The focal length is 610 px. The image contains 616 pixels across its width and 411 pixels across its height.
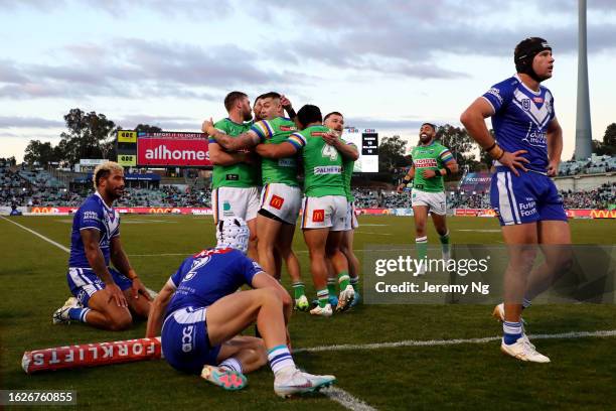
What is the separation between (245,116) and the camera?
7555 millimetres

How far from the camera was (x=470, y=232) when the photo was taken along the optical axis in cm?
2500

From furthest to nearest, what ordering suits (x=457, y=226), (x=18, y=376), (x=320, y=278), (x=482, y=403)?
1. (x=457, y=226)
2. (x=320, y=278)
3. (x=18, y=376)
4. (x=482, y=403)

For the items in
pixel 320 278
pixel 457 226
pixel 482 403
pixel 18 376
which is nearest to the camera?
pixel 482 403

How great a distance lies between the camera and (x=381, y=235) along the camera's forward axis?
76.9ft

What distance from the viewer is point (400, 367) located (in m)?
4.70

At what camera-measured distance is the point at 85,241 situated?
639cm

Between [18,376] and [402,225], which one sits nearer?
[18,376]

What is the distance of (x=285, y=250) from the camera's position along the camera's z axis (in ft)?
23.6

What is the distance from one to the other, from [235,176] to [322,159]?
1.14m

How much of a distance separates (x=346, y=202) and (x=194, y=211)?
55.8m

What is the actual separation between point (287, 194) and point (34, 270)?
284 inches

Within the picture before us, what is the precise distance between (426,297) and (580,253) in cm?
621

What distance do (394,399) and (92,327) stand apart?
385 centimetres

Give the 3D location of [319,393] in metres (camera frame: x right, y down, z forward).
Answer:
(0.08, 1.23, 4.02)

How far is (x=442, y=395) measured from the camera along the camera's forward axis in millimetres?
3975

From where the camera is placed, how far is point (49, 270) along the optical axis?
469 inches

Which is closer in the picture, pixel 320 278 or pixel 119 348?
pixel 119 348

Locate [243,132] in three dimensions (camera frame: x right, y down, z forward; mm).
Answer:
(-791, -890, 7445)

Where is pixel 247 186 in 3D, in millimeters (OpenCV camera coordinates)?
(-740, -226, 7418)

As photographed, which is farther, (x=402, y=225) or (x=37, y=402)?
(x=402, y=225)

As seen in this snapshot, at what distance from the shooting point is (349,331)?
239 inches

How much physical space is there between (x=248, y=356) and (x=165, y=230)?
78.6ft
